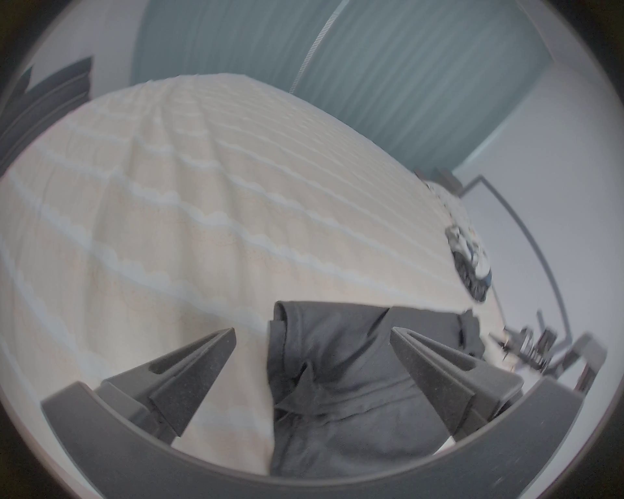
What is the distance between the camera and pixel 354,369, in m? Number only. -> 0.13
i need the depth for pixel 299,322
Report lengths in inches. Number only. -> 5
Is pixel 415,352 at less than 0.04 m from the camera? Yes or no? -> no
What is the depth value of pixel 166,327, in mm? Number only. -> 88
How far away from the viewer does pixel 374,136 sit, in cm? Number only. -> 117
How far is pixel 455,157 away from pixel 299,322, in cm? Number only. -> 208
